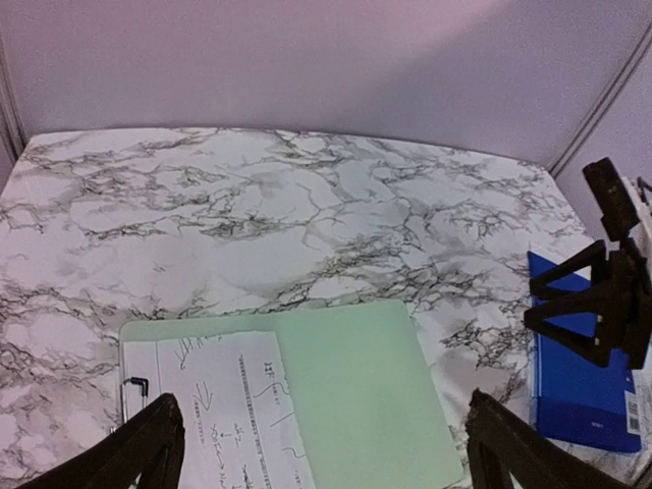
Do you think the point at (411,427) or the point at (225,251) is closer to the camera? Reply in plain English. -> The point at (411,427) is the nearer one.
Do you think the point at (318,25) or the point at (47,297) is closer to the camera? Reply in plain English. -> The point at (47,297) is the nearer one.
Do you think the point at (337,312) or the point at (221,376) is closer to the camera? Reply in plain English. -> The point at (221,376) is the nearer one.
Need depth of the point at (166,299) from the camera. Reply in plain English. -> 33 cm or so.
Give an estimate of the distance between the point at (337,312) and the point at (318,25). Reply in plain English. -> I'd say 38 cm.
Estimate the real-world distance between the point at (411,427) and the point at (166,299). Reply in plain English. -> Around 28 cm, point to point.
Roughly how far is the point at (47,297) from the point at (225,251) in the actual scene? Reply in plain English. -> Around 21 cm.
